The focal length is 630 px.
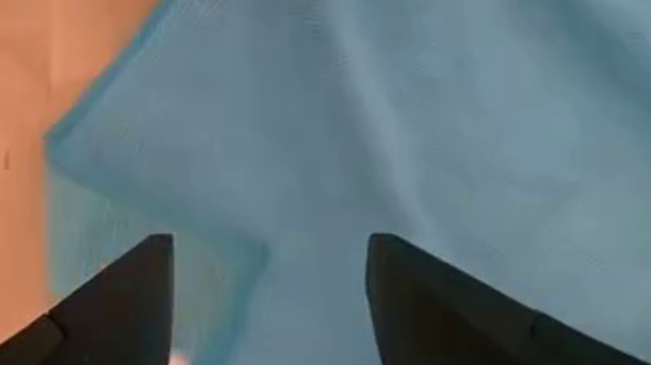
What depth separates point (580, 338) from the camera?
0.247 ft

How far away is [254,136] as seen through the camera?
0.209 meters

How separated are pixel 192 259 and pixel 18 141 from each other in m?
0.076

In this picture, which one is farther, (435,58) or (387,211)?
(435,58)

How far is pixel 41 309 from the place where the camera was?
18.4cm

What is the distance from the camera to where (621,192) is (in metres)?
0.208

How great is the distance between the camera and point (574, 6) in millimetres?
234

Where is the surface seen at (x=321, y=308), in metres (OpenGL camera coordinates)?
(-0.002, -0.037, -0.189)

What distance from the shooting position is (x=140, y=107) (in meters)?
0.212

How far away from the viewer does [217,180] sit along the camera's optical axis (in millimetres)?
203

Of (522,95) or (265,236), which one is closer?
(265,236)

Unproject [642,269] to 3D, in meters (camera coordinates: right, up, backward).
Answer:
(0.091, -0.025, -0.199)

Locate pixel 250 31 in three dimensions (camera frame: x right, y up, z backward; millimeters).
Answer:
(-28, 55, -225)

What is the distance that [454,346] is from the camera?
0.264ft

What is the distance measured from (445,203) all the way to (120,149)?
0.107 m

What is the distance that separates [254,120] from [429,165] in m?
0.059

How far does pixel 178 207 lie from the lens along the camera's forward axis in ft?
0.652

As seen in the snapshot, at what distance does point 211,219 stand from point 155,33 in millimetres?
76

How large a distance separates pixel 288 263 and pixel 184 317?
0.036 m

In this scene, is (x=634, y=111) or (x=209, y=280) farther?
(x=634, y=111)

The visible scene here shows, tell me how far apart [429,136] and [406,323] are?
126mm
